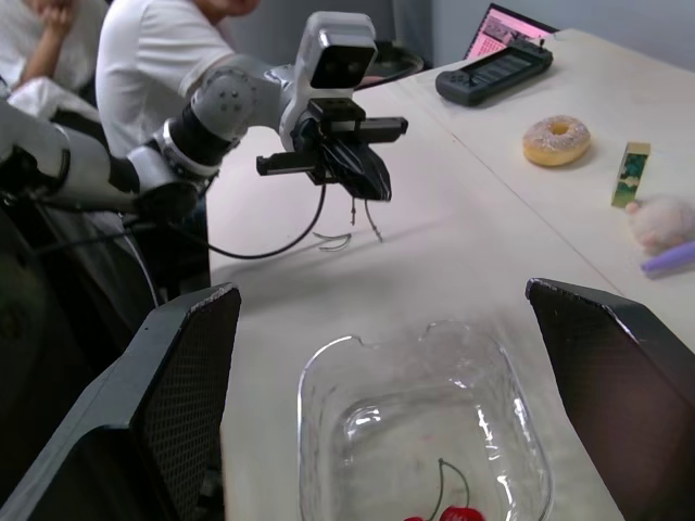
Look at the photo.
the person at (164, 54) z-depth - 76.4 cm.
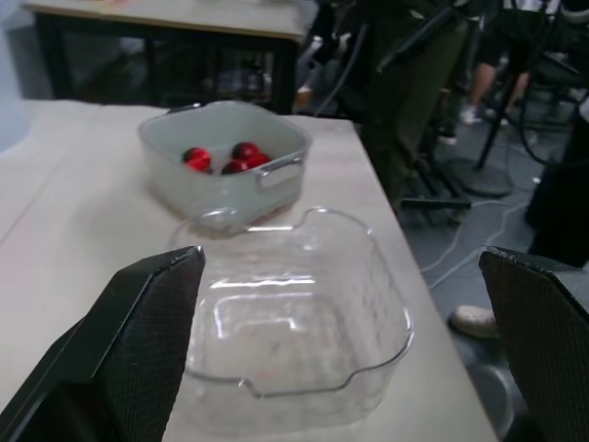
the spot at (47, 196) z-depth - 44.3 cm.
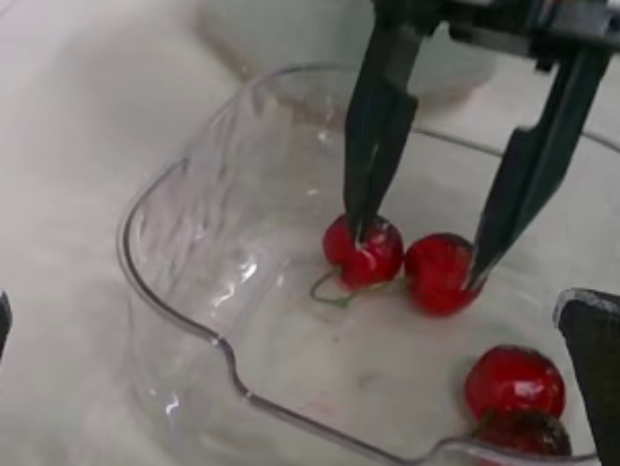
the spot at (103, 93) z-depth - 41.7 cm.
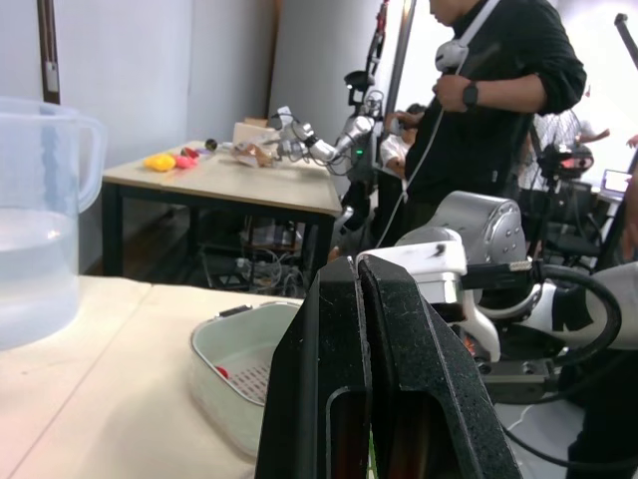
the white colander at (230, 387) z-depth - 33.6 cm.
